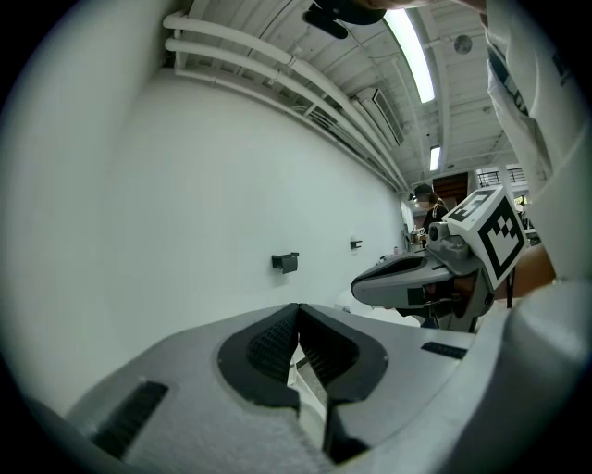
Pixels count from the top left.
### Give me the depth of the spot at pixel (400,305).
0.105 metres

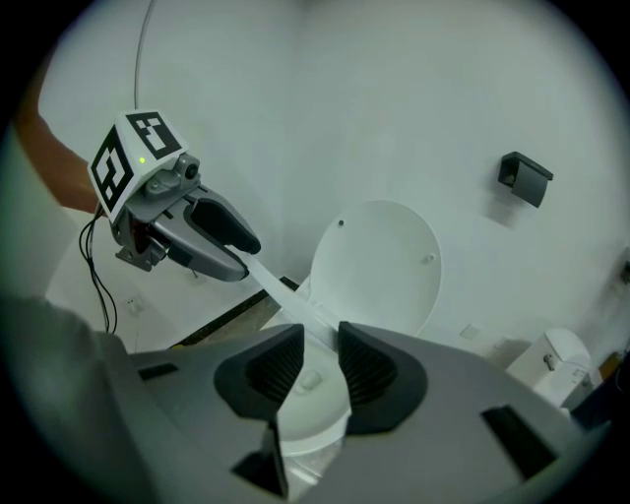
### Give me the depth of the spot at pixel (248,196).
0.712 metres

